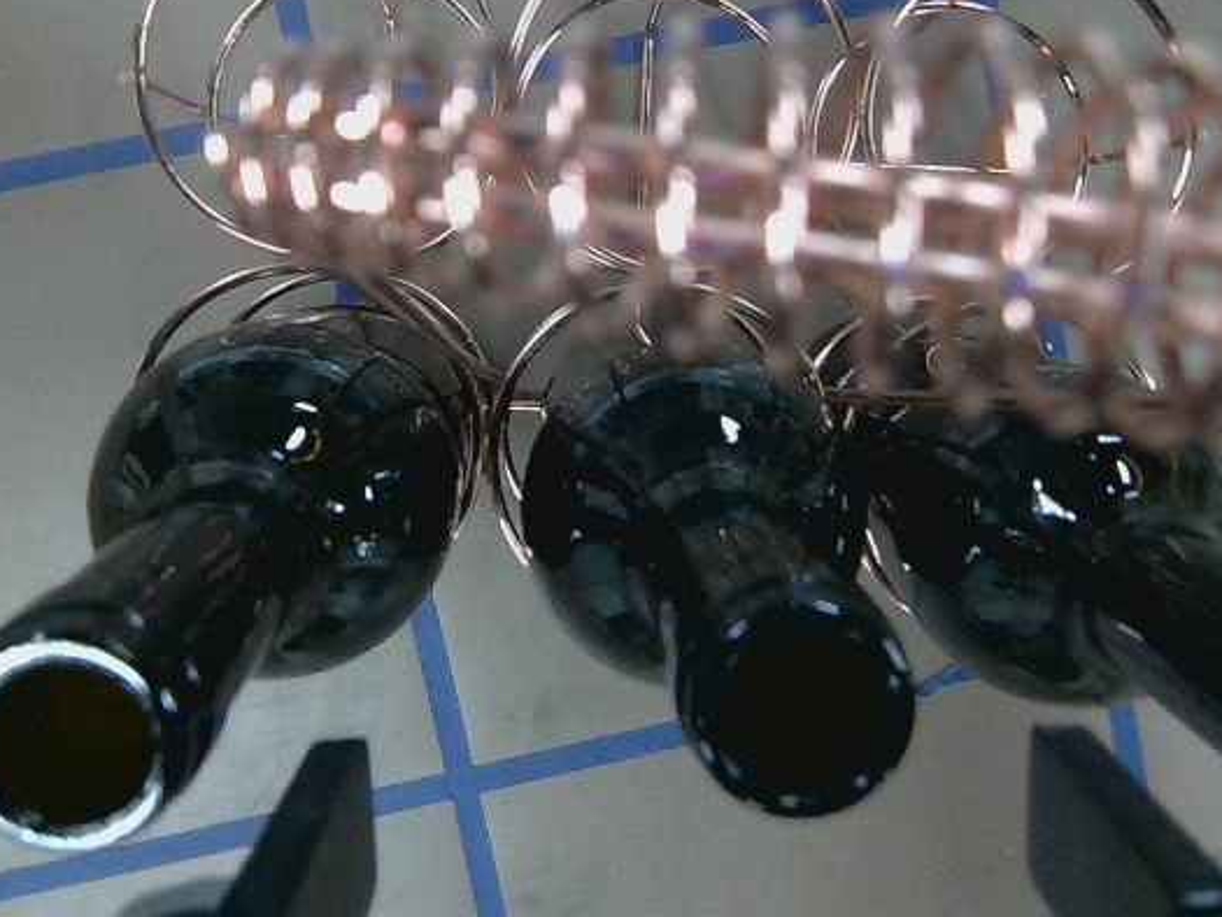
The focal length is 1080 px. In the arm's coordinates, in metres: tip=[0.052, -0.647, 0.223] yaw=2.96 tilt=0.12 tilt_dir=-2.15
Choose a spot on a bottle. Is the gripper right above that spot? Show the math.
Bottle: pixel (285, 468)
Where the gripper would land: (664, 665)
Offset right in the image ≈ -0.067 m
Offset up in the image ≈ 0.042 m
Image right, in the arm's axes = (cos(yaw), sin(yaw)) = (cos(2.96), sin(2.96)) = (-0.984, 0.181)
Image up, in the arm's axes = (-sin(yaw), cos(yaw)) = (-0.181, -0.984)
Move = offset right × image right + offset up × image up = -0.067 × (-0.984, 0.181) + 0.042 × (-0.181, -0.984) = (0.058, -0.053) m
New position = tip + move = (0.052, -0.647) + (0.058, -0.053) = (0.110, -0.700) m
Distance to move = √(0.058² + (-0.053)²) = 0.079 m
Lined up (within 0.02 m)? 0.079 ≥ 0.02, so no
